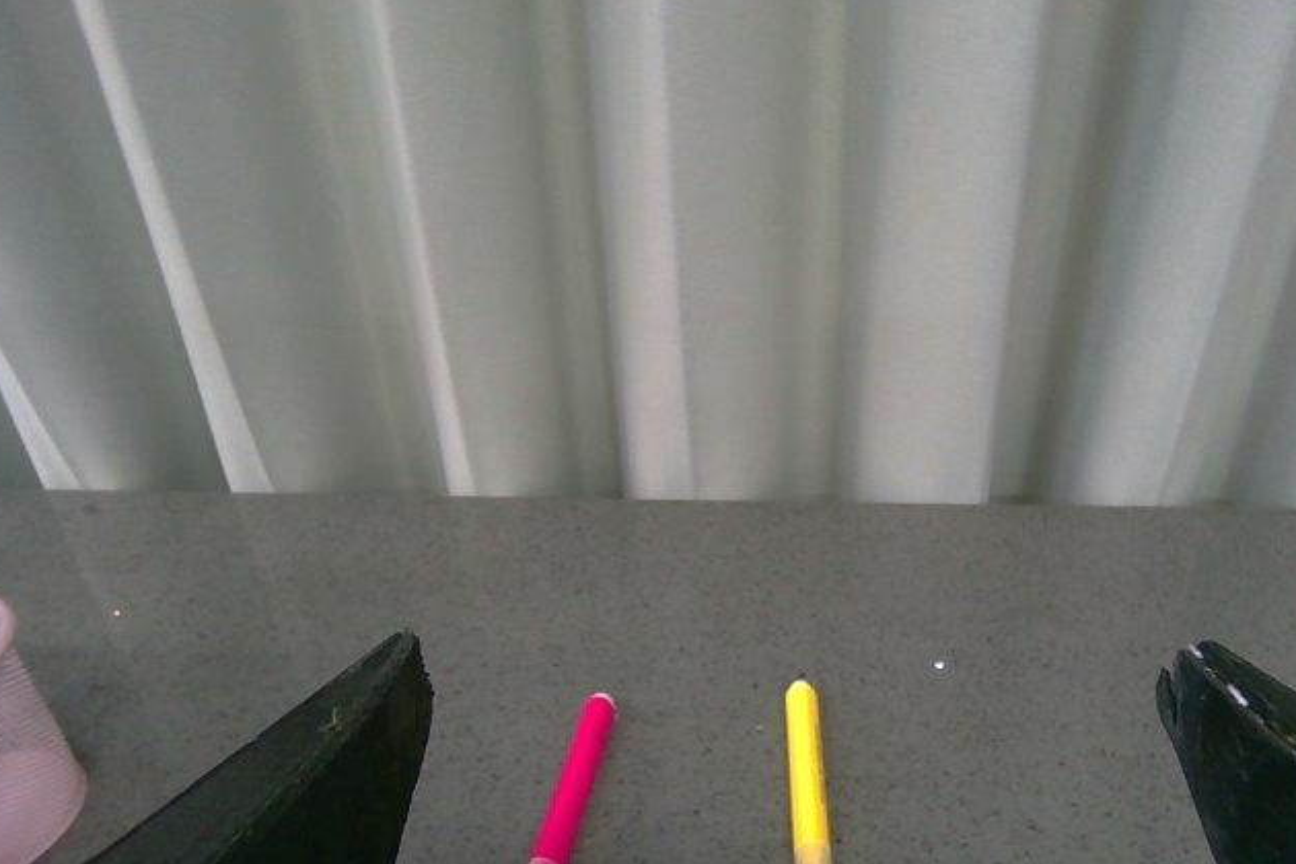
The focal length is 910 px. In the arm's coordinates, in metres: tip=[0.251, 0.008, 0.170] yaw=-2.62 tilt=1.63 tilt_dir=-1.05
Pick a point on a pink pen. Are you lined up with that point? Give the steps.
Pink pen: pixel (560, 823)
Where the gripper would land if lowered straight down: below the image
Error right in the image ≈ -0.083 m
Error up in the image ≈ 0.195 m
Image right, in the arm's axes = (cos(yaw), sin(yaw)) = (cos(-2.62), sin(-2.62)) = (-0.867, -0.498)
Image up, in the arm's axes = (-sin(yaw), cos(yaw)) = (0.498, -0.867)
Move = error right * image right + error up * image up = -0.083 * (-0.867, -0.498) + 0.195 * (0.498, -0.867) = (0.169, -0.128) m
Target = tip + move = (0.251, 0.008) + (0.169, -0.128) = (0.420, -0.120) m
Distance to move = sqrt(0.169^2 + (-0.128)^2) = 0.212 m
Lined up (within 0.02 m)? 0.212 >= 0.02, so no
